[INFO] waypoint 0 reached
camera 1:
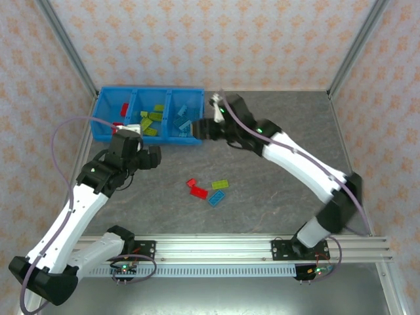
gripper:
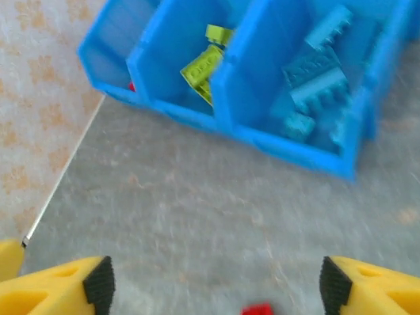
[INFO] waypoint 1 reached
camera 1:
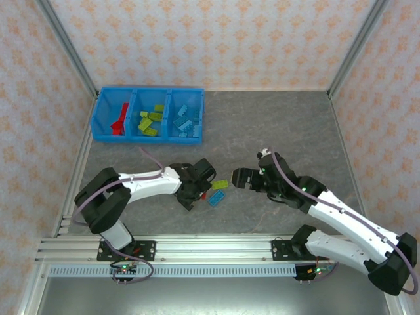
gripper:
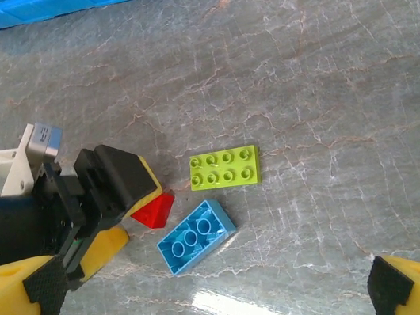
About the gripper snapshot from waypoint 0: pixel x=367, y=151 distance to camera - 0.342 metres.
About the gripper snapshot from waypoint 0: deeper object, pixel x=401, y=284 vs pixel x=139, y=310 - Pixel x=139, y=310.
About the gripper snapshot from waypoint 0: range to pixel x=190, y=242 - 0.412 metres.
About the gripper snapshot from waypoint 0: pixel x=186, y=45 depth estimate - 0.473 metres.
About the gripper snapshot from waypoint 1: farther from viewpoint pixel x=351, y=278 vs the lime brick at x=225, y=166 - The lime brick at x=225, y=166.
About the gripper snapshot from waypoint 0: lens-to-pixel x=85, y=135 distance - 0.607 metres.
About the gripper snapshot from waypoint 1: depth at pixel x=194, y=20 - 0.317 metres.
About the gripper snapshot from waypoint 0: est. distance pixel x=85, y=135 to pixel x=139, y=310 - 0.348 metres.
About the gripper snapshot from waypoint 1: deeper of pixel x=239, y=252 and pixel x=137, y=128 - Pixel x=137, y=128.
